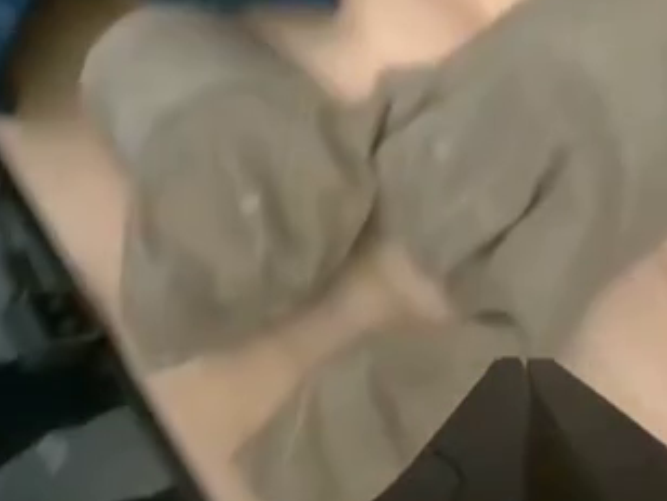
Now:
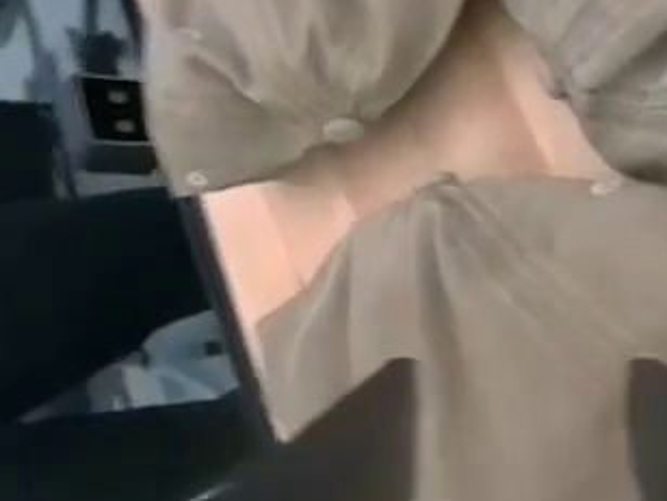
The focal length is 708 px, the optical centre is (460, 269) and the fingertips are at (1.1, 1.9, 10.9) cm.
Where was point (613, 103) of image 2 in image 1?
[461, 280]
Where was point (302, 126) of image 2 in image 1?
[250, 313]
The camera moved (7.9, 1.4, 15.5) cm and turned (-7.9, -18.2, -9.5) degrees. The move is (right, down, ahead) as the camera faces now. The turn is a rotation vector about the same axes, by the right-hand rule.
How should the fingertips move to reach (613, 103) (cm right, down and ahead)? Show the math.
Match in image 1: (461, 280)
Lens distortion: small
With the camera's turn undone = (461, 280) rotated by (7.9, 18.2, 9.5) degrees = (701, 199)
Disparity in y = 199 - 103 = 96 px
Pixels from centre = 199 - 269 = -70 px
Depth = (focal length · move down - pixels from centre · move ahead) / disparity = (708 · 1.4 - (-70) · 15.5) / 96 = (991.2 - (-1085)) / 96 = 2076.2 / 96 = 21.6 cm
Right of the camera = (x - centre x) · depth / focal length = (613 - 460) · 21.6 / 708 = 4.7 cm
Down from the camera = (y - centre y) · depth / focal length = (103 - 269) · 21.6 / 708 = -5.1 cm
Offset = (right, down, depth) - fingertips = (4.7, -5.1, 21.6) - (1.1, 1.9, 10.9) = (3.6, -7.0, 10.7) cm
Between the fingers? no
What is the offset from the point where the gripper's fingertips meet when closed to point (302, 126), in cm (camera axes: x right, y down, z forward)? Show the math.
Match in image 1: (250, 313)
Lens distortion: small
With the camera's turn undone = (250, 313) rotated by (7.9, 18.2, 9.5) degrees = (484, 199)
Disparity in x = 484 - 302 = 182 px
Pixels from centre = 484 - 460 = 24 px
Depth = (focal length · move right - pixels from centre · move ahead) / disparity = (708 · 7.9 - 24 · 15.5) / 182 = (5593.2 - 372) / 182 = 5221.2 / 182 = 28.7 cm
Right of the camera = (x - centre x) · depth / focal length = (302 - 460) · 28.7 / 708 = -6.4 cm
Down from the camera = (y - centre y) · depth / focal length = (126 - 269) · 28.7 / 708 = -5.8 cm
Offset = (right, down, depth) - fingertips = (-6.4, -5.8, 28.7) - (1.1, 1.9, 10.9) = (-7.5, -7.7, 17.8) cm
Between the fingers? no
